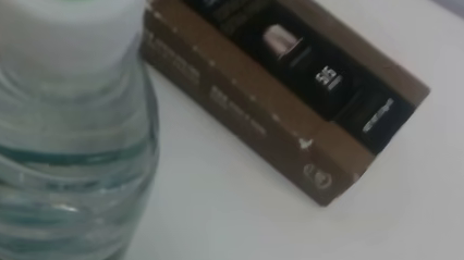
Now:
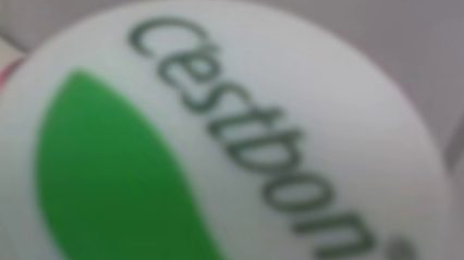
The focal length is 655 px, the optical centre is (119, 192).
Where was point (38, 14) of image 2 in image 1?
out of view
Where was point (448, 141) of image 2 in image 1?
out of view
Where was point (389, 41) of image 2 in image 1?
out of view
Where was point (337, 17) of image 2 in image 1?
out of view
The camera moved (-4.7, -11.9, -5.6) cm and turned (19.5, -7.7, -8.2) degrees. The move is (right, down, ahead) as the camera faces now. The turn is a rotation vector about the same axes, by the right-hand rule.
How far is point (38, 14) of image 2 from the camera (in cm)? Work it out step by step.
Same point in image 1: out of view, so can't triangulate
Estimated depth ≈ 59.1 cm
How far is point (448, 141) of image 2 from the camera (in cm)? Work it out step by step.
Same point in image 1: out of view, so can't triangulate
Estimated depth ≈ 38.1 cm
